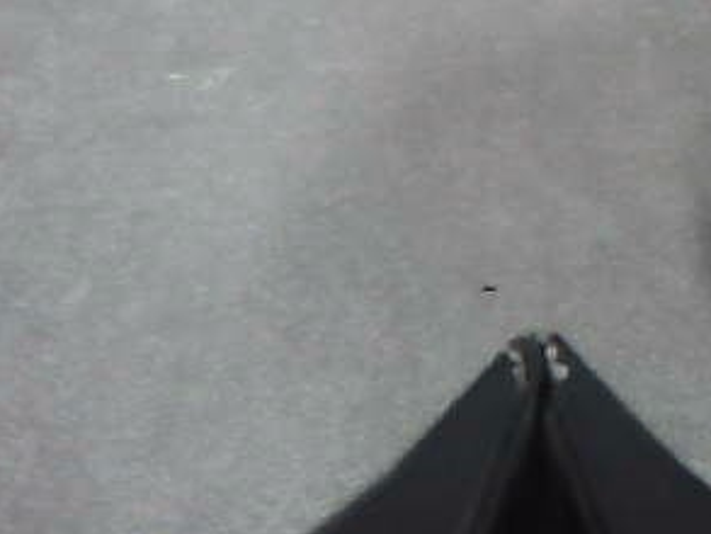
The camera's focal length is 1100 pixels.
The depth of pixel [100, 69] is 42 centimetres.
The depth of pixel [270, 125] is 38 centimetres.
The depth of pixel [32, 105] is 40 centimetres.
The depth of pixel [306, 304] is 31 centimetres.
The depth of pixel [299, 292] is 31 centimetres.
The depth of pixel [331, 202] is 34 centimetres.
